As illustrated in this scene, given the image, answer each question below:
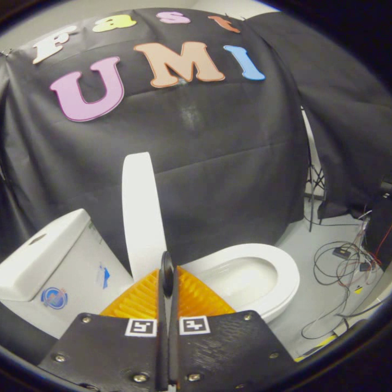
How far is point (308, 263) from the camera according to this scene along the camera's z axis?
78.9 cm

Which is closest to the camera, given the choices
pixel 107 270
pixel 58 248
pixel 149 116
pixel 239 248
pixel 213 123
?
pixel 58 248

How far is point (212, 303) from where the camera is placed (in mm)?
85

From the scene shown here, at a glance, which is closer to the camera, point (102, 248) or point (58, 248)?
point (58, 248)

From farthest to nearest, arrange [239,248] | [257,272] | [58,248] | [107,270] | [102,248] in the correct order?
[239,248], [257,272], [102,248], [107,270], [58,248]

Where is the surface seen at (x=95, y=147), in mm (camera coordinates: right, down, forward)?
(-377, -220, 585)

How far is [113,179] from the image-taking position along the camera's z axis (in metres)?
0.637

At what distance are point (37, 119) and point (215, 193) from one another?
0.882 m

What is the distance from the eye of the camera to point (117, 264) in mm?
439

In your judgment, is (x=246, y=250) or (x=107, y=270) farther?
(x=246, y=250)

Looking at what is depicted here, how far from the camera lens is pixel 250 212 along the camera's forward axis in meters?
0.853

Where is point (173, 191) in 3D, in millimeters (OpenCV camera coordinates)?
(-91, -19, 722)

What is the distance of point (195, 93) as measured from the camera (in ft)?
2.125

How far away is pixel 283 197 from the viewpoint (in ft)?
2.969

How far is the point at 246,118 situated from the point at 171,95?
0.354 metres

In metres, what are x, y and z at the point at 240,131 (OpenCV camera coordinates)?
(0.210, -0.336, 0.747)

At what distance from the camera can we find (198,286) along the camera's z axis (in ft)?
0.348

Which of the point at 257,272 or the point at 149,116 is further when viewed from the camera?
the point at 149,116

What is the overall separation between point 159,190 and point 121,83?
547mm

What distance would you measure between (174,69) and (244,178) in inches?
25.14

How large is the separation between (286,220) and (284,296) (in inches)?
29.48

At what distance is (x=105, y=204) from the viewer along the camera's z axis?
2.126ft

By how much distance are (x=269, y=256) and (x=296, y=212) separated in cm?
75.8
